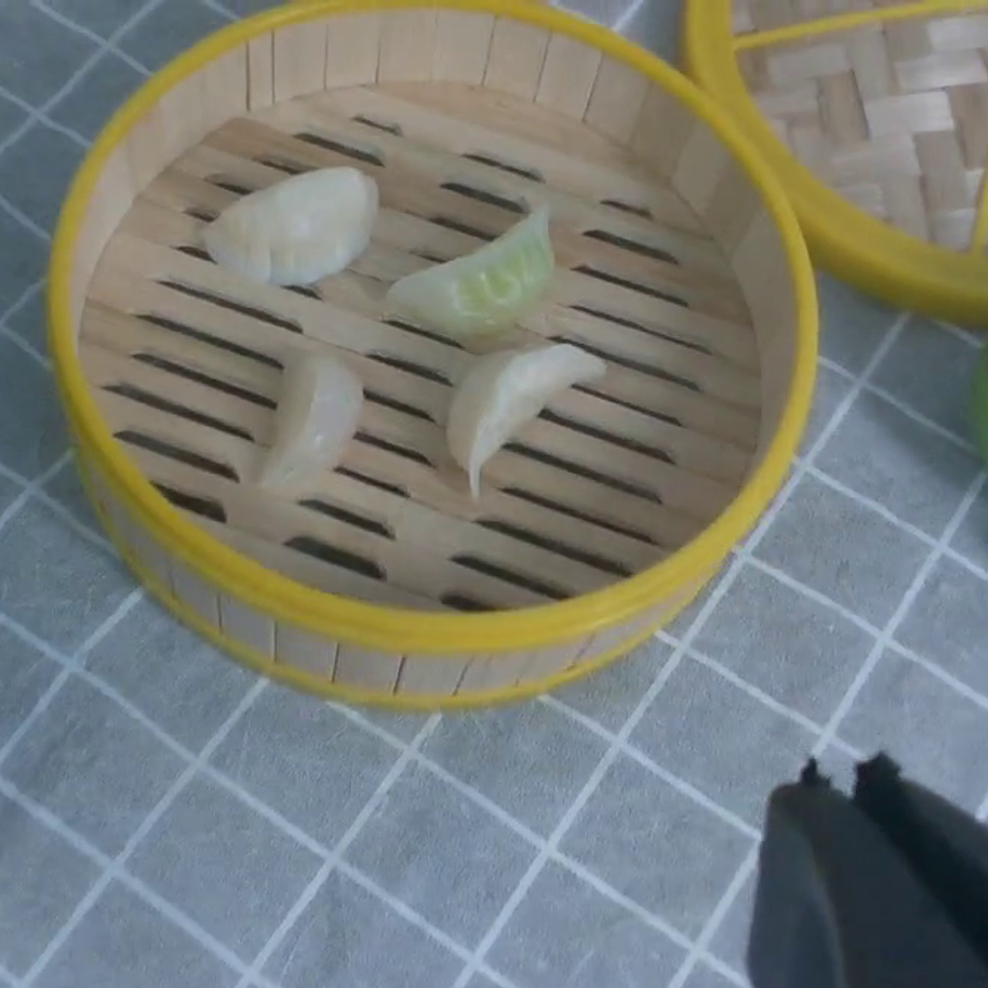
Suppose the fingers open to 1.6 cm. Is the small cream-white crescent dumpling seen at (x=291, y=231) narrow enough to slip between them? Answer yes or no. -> No
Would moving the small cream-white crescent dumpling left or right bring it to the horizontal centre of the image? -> Right
